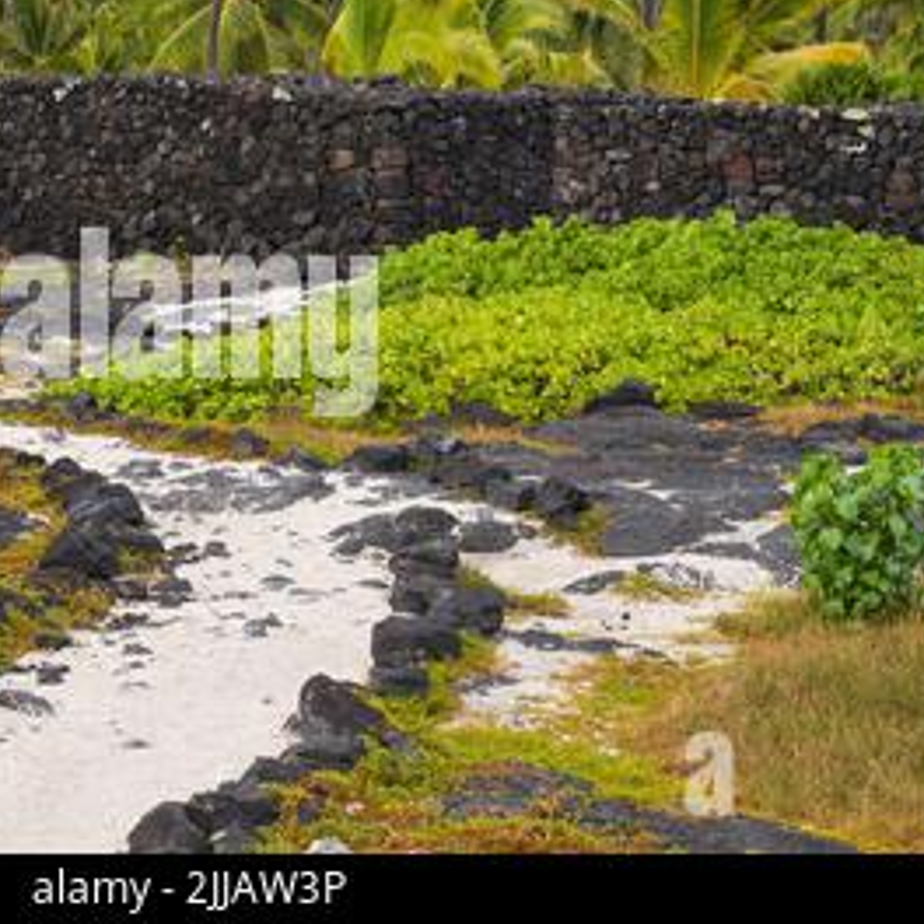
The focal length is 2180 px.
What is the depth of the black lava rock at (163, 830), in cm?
729.3
